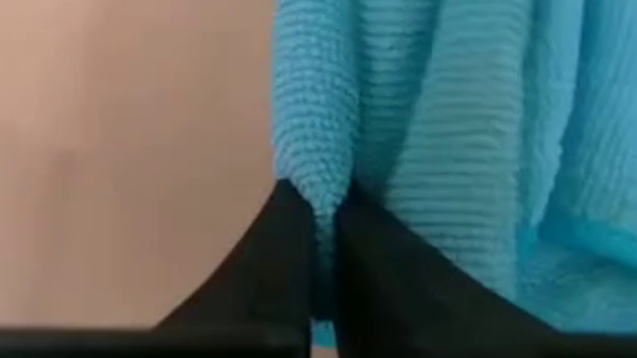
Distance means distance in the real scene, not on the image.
d(the spot at 213,144, the spot at 113,218): 2.9 centimeters
the spot at 182,26 range from camera: 12.9 centimeters
depth of the spot at 113,218: 13.2 centimeters
Distance (the spot at 19,79, the spot at 630,6): 13.3 centimeters
the spot at 630,6/the spot at 378,293 closer to camera: the spot at 378,293
the spot at 19,79 depth (from camera): 13.2 centimeters
the spot at 213,144 z distance from camera: 13.0 centimeters
the spot at 238,100 z distance from camera: 12.8 centimeters
